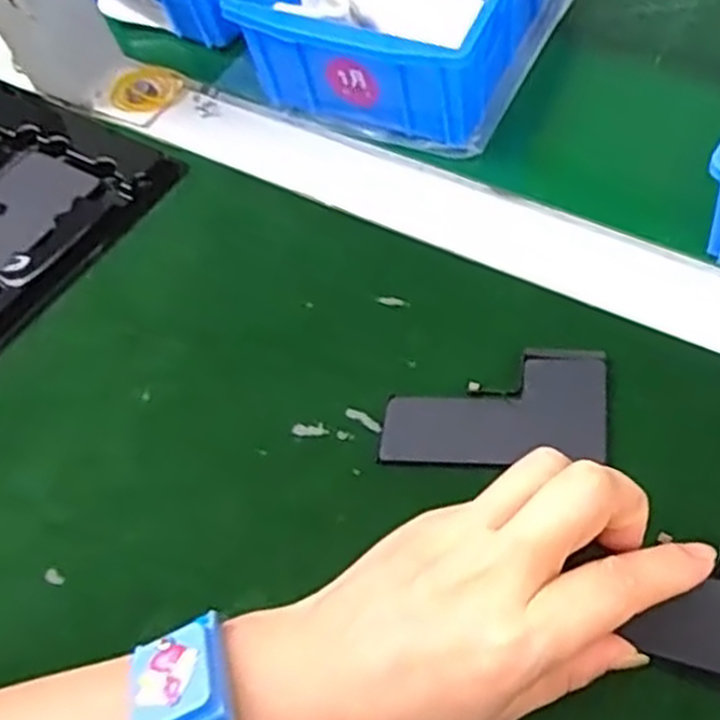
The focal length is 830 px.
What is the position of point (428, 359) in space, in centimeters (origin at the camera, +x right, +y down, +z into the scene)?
(3.3, 0.0, 38.0)

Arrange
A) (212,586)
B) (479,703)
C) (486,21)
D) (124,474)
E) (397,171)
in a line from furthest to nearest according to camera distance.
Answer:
(397,171), (486,21), (124,474), (212,586), (479,703)

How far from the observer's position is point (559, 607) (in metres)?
0.234

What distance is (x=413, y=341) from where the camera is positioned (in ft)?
1.272

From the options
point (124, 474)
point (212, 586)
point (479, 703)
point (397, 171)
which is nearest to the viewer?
point (479, 703)

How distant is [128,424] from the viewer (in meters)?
0.389

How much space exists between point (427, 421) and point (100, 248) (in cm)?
20.0

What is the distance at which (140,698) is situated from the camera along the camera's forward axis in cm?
25.1

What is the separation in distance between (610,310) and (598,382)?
4.8cm

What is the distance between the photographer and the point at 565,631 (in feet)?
0.758

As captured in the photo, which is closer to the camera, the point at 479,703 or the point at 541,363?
the point at 479,703

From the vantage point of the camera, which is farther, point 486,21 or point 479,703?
point 486,21

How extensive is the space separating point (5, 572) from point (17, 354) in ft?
0.362

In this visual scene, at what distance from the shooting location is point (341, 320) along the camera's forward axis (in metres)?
0.402

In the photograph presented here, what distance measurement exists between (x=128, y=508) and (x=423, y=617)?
170 mm

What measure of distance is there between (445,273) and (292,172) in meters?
0.107

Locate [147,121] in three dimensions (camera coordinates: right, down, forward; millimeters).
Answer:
(-113, -131, 499)

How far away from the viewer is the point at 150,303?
0.429 m

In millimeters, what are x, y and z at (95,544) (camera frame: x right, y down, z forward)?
(-106, 77, 361)

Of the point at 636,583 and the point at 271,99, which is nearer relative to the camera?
the point at 636,583

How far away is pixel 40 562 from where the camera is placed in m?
0.359

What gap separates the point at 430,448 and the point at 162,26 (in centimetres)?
32.7

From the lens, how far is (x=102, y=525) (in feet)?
1.198
